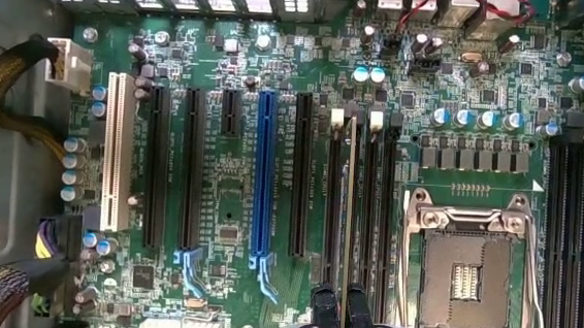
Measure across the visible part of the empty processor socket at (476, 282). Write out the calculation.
Physical size ≈ 4.8 cm
Opposite edges: (423, 280), (507, 284)
Apparent size = √((507 − 423)² + (284 − 280)²) = 84 px
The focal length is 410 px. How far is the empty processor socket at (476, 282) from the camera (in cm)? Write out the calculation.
Depth = focal length × physical size ÷ apparent size = 410 × 4.8 ÷ 84 = 23.4 cm
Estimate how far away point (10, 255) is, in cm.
20.3
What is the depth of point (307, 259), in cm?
22.9
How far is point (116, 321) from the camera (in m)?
0.231
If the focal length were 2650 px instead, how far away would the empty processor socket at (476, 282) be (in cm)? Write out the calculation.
Depth = focal length × physical size ÷ apparent size = 2650 × 4.8 ÷ 84 = 151.4 cm
